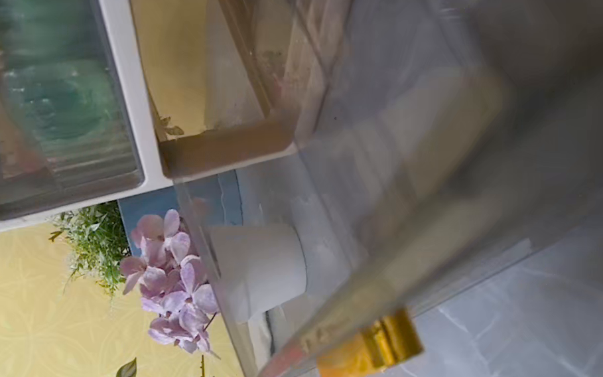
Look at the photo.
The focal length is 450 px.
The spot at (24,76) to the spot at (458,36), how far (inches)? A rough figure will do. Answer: 6 inches.
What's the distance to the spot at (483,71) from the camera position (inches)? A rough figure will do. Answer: 5 inches.
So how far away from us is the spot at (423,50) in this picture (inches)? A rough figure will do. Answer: 6 inches.
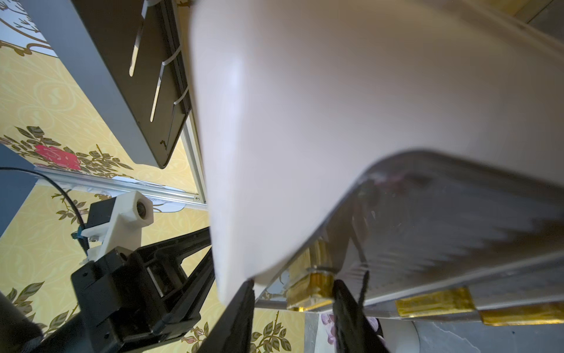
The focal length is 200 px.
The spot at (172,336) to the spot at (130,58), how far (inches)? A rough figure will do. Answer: 9 inches.
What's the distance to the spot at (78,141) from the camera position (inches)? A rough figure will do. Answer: 20 inches.
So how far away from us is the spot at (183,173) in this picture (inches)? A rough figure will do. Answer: 24 inches.
